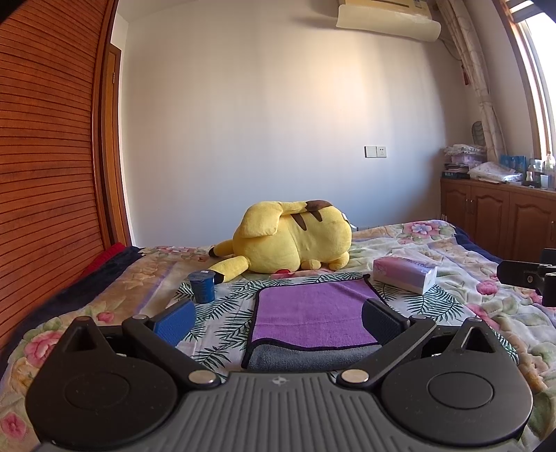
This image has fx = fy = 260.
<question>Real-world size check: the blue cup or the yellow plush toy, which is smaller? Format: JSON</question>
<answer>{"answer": "blue cup"}</answer>
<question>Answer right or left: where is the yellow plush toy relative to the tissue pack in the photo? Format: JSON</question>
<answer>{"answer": "left"}</answer>
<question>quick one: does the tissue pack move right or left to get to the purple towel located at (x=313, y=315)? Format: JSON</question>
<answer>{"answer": "left"}</answer>
